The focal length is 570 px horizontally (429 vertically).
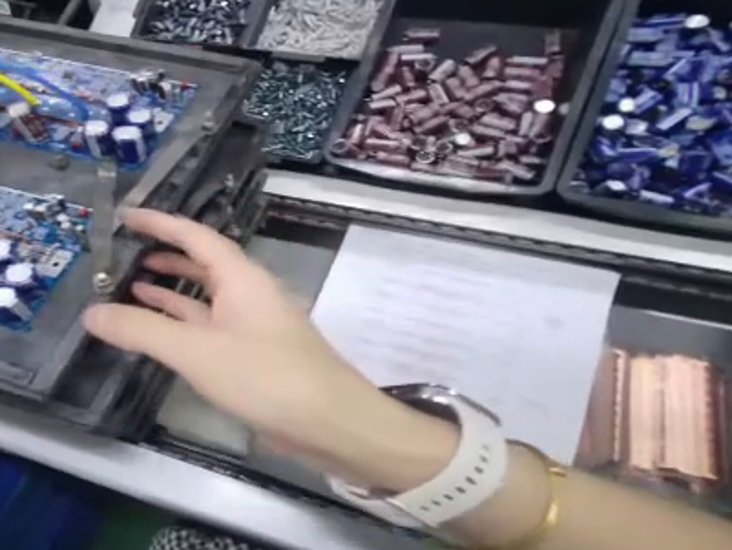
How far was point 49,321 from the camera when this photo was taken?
0.798ft

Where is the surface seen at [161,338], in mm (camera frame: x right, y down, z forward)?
(-70, 30, 188)

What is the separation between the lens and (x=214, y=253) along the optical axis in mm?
225

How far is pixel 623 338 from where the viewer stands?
60.1 cm

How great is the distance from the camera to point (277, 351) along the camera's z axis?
0.19 m

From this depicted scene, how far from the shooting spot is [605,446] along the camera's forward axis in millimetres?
511

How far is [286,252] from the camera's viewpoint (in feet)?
1.95

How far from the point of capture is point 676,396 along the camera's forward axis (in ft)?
1.86

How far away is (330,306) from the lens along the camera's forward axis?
512 millimetres

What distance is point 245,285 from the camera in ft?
0.70
